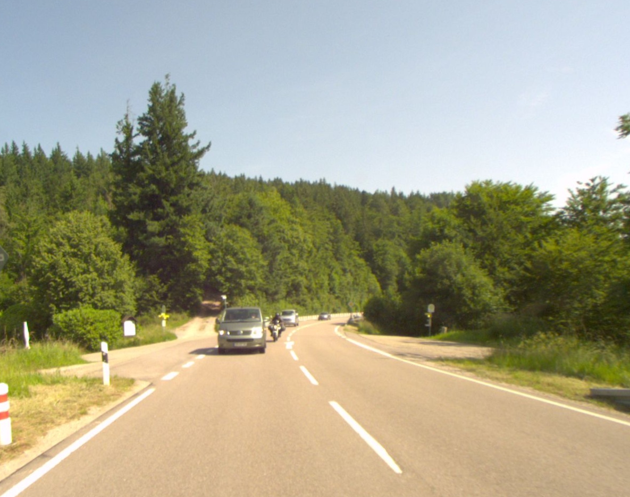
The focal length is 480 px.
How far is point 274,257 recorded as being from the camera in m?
74.6

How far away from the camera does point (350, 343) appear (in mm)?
26040

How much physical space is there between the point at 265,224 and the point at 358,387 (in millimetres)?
66795

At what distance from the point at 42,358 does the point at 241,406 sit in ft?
44.0

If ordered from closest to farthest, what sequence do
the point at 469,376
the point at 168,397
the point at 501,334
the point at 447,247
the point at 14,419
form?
1. the point at 14,419
2. the point at 168,397
3. the point at 469,376
4. the point at 501,334
5. the point at 447,247

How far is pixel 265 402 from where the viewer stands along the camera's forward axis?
8.87m

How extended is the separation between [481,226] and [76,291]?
40.7 metres

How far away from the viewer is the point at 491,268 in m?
50.8

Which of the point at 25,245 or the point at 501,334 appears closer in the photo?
the point at 501,334

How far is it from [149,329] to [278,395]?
35409mm

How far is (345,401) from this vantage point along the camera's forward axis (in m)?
9.03

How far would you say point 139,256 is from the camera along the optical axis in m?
65.7

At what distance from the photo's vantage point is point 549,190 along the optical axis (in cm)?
5823

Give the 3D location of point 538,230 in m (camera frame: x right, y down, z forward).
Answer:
(22.09, -1.36, 54.78)

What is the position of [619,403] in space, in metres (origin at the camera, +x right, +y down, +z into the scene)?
(4.70, 2.49, 8.25)

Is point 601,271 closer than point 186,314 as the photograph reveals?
Yes

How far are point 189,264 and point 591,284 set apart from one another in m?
38.6

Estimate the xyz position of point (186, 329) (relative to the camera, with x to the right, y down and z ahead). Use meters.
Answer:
(-12.94, 8.00, 46.52)

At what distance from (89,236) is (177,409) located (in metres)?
38.4

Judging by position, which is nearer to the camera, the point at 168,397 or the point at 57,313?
the point at 168,397

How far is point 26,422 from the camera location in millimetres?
6825

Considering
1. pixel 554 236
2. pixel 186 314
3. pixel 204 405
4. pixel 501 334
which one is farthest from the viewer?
pixel 554 236

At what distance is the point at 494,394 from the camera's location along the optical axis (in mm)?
9976
